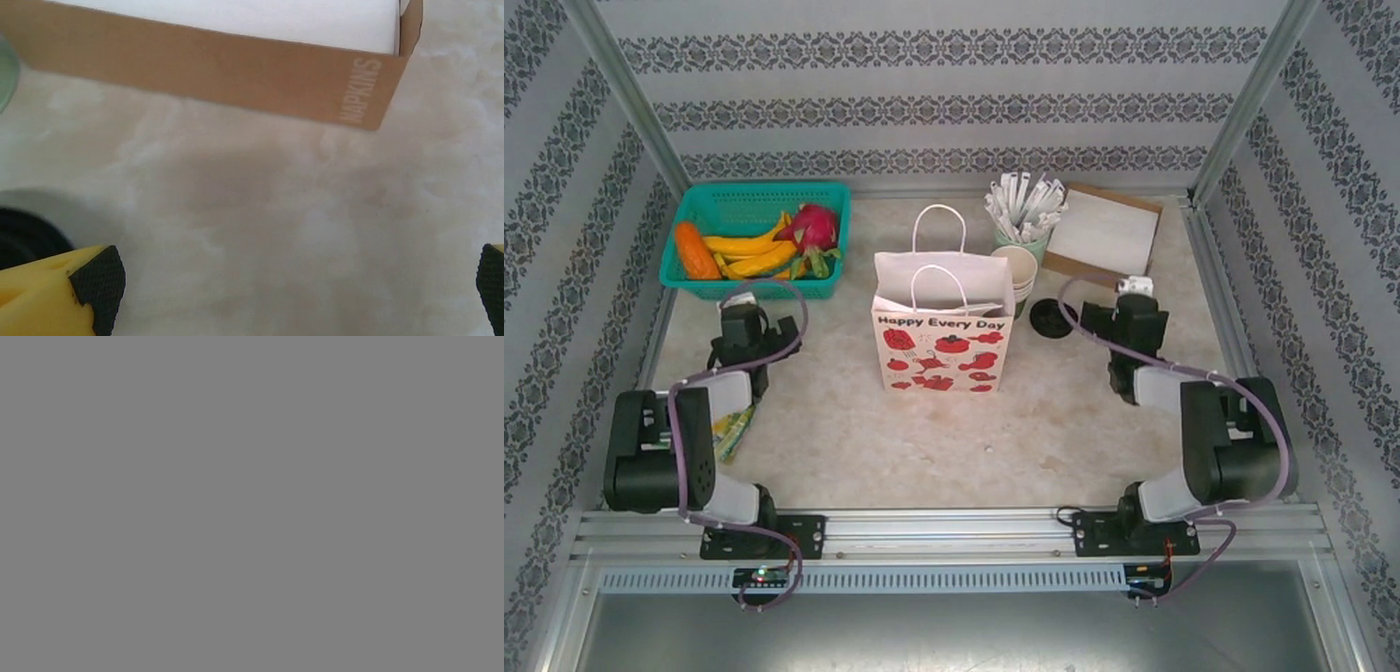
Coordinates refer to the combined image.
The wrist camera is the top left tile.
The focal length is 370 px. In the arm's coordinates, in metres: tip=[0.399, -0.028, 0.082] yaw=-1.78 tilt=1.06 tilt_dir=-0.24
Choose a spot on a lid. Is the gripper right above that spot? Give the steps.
Lid: pixel (23, 238)
Spot straight below the gripper: (294, 310)
Offset right in the picture ≈ -0.102 m
Offset up in the picture ≈ 0.020 m
Picture right, in the arm's axes = (cos(yaw), sin(yaw)) = (cos(-1.78), sin(-1.78)) = (-0.208, -0.978)
Picture up, in the arm's axes = (-sin(yaw), cos(yaw)) = (0.978, -0.208)
Move = offset right × picture right + offset up × picture up = -0.102 × (-0.208, -0.978) + 0.020 × (0.978, -0.208) = (0.041, 0.096) m
Target = tip + move = (0.399, -0.028) + (0.041, 0.096) = (0.440, 0.068) m
Distance to move = √(0.041² + 0.096²) = 0.104 m
Lined up (within 0.02 m)? 0.104 ≥ 0.02, so no
